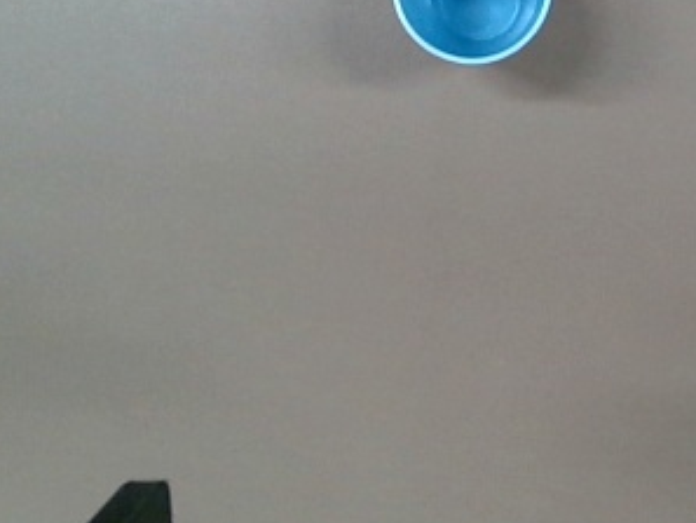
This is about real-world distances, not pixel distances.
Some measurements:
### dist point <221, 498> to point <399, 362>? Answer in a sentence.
The actual distance between point <221, 498> and point <399, 362> is close to 6.0 inches.

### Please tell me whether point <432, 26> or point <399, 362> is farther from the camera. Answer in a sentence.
Measured from the camera, the farther of point <432, 26> and point <399, 362> is point <399, 362>.

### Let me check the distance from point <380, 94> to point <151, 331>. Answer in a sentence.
Measured point to point, point <380, 94> and point <151, 331> are 8.4 inches apart.

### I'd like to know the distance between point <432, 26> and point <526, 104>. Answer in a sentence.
Point <526, 104> lies at a distance from point <432, 26> of about 3.4 inches.

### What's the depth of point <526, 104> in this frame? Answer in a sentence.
The picture puts point <526, 104> at a depth of 21.2 inches.

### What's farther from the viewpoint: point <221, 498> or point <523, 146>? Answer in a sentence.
Seen from the camera, of point <221, 498> and point <523, 146> the further one is point <221, 498>.

